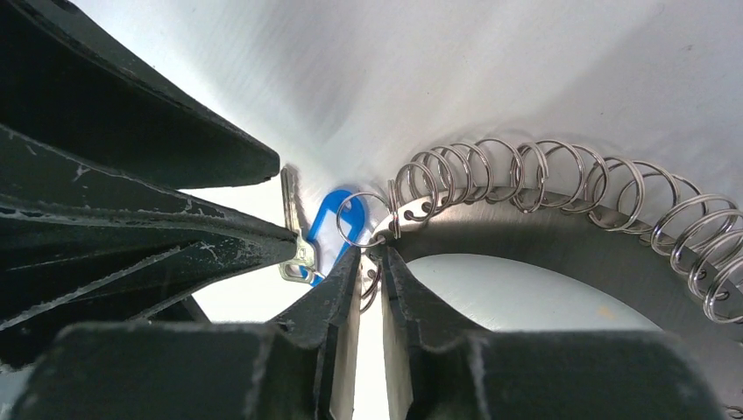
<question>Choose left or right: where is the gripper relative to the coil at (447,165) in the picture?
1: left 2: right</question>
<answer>1</answer>
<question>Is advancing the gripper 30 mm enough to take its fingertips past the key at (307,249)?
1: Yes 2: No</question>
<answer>1</answer>
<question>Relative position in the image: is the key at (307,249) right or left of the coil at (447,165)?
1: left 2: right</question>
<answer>1</answer>
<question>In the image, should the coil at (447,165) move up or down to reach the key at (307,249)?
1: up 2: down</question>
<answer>2</answer>
